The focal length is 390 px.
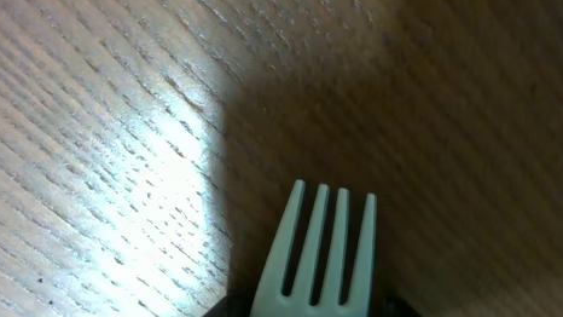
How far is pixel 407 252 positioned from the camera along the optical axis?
0.09 metres

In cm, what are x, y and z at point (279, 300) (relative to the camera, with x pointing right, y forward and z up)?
(0.0, 8.3, -3.0)

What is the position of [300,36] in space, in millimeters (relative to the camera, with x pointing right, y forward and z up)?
(4, 73, 22)

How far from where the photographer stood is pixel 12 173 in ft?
0.28

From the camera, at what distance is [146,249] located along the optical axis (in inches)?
3.54

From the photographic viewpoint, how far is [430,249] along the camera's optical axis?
0.279 ft

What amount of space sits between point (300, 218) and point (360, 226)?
0.01 meters

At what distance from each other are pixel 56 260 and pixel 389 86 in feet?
0.28

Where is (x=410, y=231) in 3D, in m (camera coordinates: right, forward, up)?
(0.028, 0.084, -0.016)

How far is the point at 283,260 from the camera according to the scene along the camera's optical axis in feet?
0.27

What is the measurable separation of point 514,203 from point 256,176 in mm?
55

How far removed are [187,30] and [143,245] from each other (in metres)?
0.05

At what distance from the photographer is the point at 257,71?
2.97 inches

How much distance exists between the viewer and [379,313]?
9.1cm

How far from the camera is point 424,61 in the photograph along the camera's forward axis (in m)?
0.07

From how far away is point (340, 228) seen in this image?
8.2 cm

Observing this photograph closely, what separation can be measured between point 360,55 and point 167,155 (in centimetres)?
4.3
